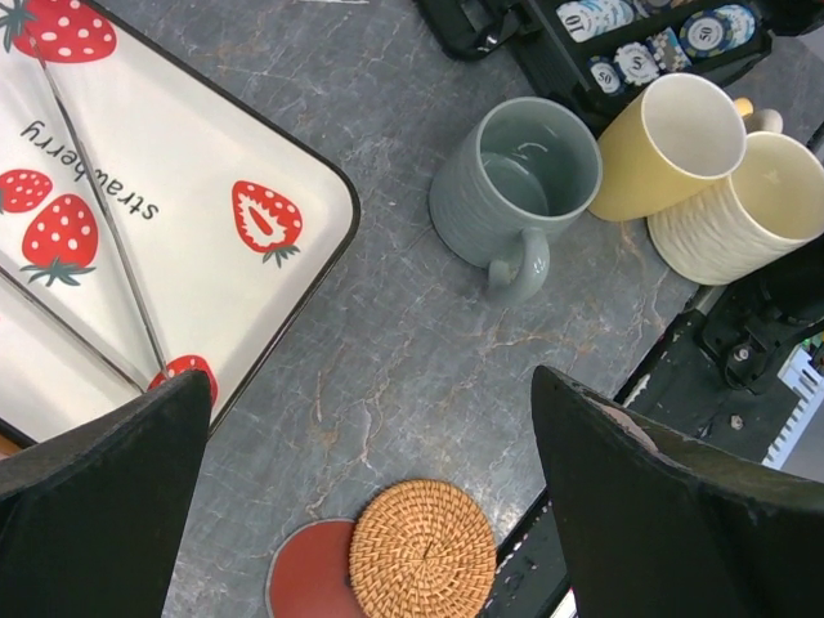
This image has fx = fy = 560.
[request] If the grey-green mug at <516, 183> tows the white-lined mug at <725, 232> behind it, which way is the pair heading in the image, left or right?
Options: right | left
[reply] left
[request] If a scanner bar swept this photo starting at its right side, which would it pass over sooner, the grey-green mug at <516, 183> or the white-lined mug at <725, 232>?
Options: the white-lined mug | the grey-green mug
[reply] the white-lined mug
